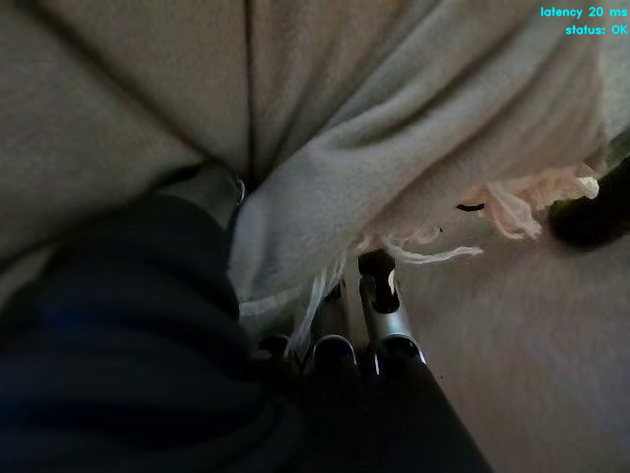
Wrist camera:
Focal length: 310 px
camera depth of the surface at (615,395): 356 millimetres
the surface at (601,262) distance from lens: 358 millimetres
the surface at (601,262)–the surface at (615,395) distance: 152 millimetres
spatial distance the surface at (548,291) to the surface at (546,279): 14 millimetres
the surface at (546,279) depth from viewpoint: 389 millimetres
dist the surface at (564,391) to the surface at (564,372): 22 millimetres
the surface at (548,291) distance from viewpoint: 389 millimetres
